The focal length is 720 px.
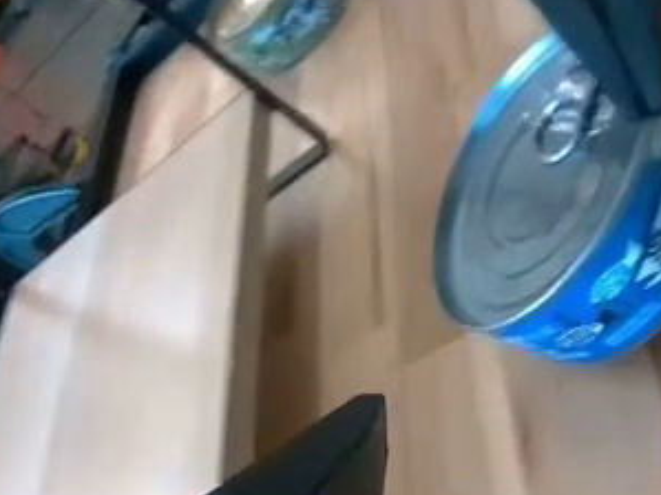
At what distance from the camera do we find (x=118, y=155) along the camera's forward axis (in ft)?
1.866

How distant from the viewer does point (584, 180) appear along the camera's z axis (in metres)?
0.159

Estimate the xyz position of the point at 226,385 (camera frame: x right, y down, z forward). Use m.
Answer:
(-0.032, 0.044, 0.234)

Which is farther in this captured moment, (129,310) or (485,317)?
(129,310)

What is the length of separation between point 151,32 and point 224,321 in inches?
16.18

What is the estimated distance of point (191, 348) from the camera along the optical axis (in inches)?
10.29

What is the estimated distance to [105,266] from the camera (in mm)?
358

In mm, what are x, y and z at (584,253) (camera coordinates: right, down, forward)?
(54, 1, 146)

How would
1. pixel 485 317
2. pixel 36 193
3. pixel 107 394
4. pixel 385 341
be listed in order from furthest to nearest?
pixel 36 193, pixel 107 394, pixel 385 341, pixel 485 317

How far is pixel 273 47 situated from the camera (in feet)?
1.373

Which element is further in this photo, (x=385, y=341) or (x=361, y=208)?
(x=361, y=208)

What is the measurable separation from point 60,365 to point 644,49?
0.288 meters

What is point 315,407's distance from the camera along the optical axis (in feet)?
0.879

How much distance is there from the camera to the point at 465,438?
8.17 inches

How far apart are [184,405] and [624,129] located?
0.543ft

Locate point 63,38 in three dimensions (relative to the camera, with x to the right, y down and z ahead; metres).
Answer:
(-1.561, -1.241, 4.812)

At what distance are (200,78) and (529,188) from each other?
0.388 meters

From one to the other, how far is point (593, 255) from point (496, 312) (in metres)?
0.029

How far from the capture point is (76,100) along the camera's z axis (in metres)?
4.184

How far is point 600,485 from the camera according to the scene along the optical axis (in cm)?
16.8

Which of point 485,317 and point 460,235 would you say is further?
point 460,235

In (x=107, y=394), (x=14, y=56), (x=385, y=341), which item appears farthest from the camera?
(x=14, y=56)

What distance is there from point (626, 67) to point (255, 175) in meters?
0.188
